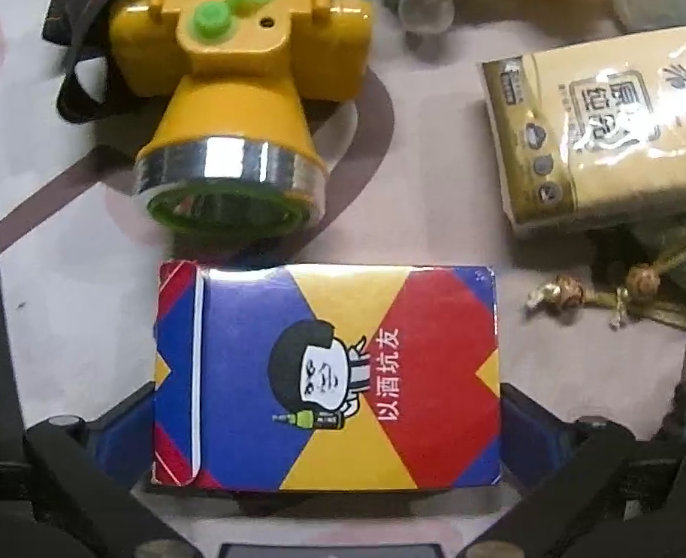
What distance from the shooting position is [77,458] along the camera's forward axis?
81 millimetres

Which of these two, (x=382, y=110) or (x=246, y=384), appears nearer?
(x=246, y=384)

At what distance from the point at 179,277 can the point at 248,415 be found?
3.5 cm

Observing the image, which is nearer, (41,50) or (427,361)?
(427,361)

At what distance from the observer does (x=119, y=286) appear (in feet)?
0.519

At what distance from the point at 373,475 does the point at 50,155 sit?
140 mm

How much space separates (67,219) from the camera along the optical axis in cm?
16.1

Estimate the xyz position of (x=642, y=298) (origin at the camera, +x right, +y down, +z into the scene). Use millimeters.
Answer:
(91, 7, 153)

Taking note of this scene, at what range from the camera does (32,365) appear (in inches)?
5.97

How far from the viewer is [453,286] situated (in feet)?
0.419

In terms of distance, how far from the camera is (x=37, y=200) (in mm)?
161

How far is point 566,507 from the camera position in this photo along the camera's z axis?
69 mm

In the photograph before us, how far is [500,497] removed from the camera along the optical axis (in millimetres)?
147

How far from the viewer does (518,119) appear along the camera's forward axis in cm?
14.5

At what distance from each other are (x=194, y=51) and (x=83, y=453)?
90 millimetres

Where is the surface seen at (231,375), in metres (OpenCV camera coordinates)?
(-0.025, 0.022, 0.122)

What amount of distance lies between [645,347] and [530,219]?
0.060 m

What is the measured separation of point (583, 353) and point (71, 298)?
0.158 m

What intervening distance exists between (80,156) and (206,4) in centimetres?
7.4

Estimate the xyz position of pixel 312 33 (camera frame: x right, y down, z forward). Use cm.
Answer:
(-0.7, -6.0, 12.9)

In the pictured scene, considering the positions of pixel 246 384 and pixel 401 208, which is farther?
pixel 401 208
